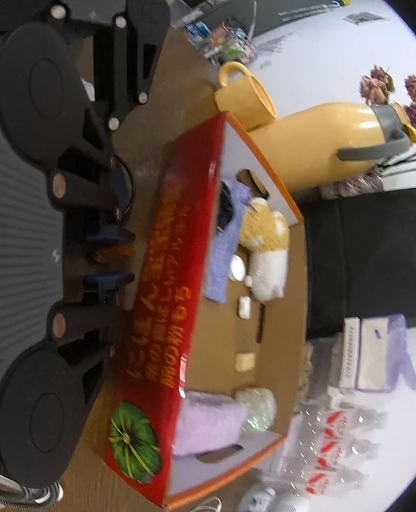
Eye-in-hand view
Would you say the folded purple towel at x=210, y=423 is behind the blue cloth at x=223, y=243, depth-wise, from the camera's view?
no

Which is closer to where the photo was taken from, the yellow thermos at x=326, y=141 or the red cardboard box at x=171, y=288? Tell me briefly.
That's the red cardboard box.

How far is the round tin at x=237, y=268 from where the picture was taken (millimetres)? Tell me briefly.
Somewhere near 270 mm.

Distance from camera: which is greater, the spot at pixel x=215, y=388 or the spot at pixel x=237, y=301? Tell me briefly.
The spot at pixel x=237, y=301.

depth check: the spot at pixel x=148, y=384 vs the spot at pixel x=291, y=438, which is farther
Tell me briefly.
The spot at pixel x=291, y=438, I'd say.

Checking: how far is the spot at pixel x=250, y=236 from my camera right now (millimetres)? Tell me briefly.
Roughly 260 mm from the viewpoint.

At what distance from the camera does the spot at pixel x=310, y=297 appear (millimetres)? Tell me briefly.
I'd say 344 mm.

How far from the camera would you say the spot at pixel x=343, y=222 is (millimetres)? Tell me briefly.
I'd estimate 354 mm.

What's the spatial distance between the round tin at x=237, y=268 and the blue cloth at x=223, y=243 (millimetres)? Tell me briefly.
It comes to 43 mm.

